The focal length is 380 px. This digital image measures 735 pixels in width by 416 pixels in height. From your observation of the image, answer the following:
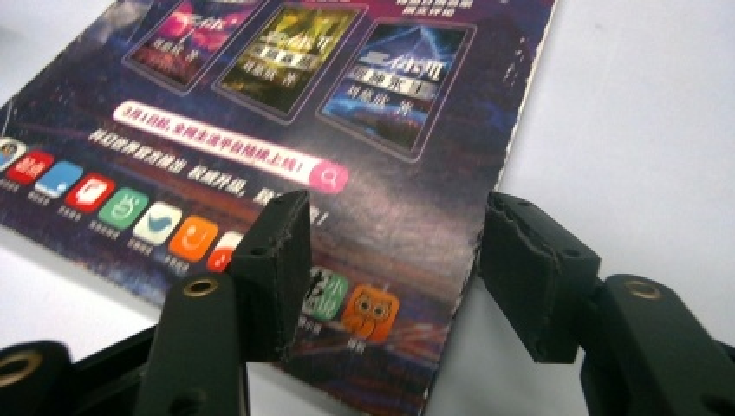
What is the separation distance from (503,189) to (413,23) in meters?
0.09

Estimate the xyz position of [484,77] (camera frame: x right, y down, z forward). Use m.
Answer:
(0.041, -0.046, 0.132)

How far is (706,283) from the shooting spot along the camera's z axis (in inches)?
4.00

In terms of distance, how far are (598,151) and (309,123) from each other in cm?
9.8

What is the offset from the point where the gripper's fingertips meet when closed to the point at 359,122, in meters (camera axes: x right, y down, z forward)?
(-0.011, -0.035, 0.011)

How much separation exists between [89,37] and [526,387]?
8.81 inches

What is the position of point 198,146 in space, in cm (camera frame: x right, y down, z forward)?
(-6.1, -2.2, 13.5)

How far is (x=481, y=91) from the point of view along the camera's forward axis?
0.12 meters

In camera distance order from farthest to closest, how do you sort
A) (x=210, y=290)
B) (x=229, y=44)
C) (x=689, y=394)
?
(x=229, y=44), (x=210, y=290), (x=689, y=394)

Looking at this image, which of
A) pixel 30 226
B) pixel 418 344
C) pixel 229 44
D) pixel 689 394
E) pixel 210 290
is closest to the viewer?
pixel 689 394

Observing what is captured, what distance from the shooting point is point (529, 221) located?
0.08 meters

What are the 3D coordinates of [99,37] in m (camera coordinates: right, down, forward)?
(-0.123, -0.079, 0.173)

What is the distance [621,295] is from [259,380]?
0.262ft

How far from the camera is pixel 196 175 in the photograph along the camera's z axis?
12.9 centimetres

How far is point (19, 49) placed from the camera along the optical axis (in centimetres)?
18.3

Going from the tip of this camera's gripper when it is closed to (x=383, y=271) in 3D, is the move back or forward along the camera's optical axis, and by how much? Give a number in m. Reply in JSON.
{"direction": "back", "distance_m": 0.019}

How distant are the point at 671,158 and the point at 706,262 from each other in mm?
36

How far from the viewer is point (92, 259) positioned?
117 mm

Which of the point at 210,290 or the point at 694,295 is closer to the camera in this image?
the point at 210,290

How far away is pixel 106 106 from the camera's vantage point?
150 millimetres

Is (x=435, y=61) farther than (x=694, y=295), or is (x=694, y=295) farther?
(x=435, y=61)

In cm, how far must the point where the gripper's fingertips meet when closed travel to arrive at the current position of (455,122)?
3.8

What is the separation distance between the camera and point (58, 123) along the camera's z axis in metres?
0.15

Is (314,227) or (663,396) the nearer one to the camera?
(663,396)

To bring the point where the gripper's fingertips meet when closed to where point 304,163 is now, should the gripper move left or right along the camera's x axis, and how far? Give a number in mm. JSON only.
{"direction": "left", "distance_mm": 28}

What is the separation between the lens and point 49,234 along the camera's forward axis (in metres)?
0.12

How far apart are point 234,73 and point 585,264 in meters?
0.14
